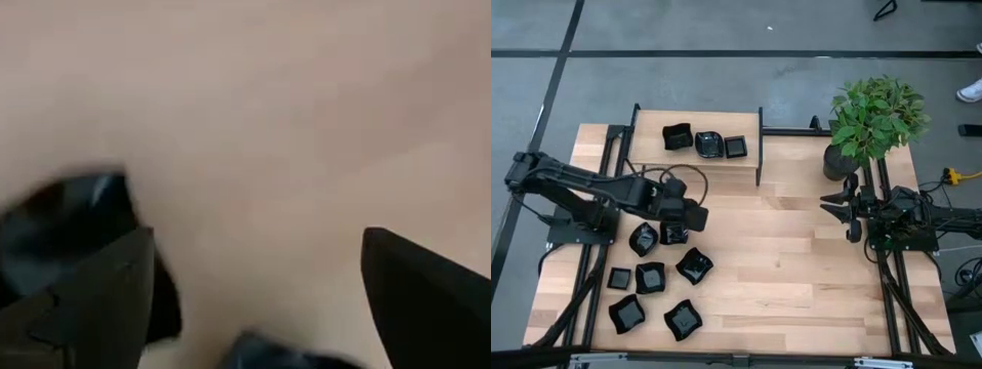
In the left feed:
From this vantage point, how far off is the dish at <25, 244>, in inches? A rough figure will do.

The depth is 8 in.

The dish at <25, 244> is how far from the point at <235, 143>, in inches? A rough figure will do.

Somewhere around 5 in.

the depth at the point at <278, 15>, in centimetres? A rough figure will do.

It's 27 cm away.

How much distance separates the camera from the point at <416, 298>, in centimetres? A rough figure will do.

Maybe 7 cm.

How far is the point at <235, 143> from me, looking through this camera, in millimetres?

That's 265 mm.

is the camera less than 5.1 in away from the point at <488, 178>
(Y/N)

N

